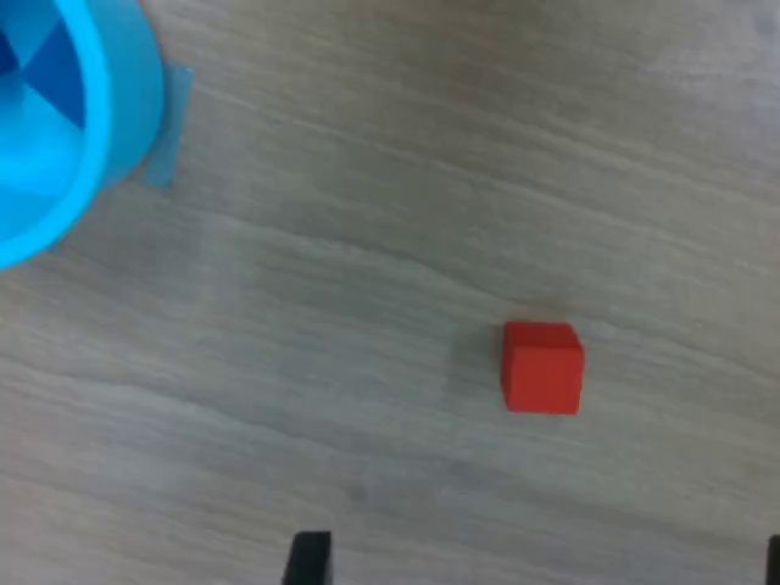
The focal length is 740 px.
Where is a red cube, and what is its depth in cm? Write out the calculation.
Pixel: (542, 368)
Edges: (541, 412), (545, 323)
Span in the image = √((545 − 541)² + (412 − 323)²) = 89 px
Real span ≈ 3.4 cm
Depth = focal length × real span ÷ span in the image = 740 × 3.4 ÷ 89 = 28.3 cm
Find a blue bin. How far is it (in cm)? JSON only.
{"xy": [53, 57], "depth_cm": 22.6}
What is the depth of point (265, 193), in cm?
27.0
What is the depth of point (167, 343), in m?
0.290
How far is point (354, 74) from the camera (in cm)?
25.6
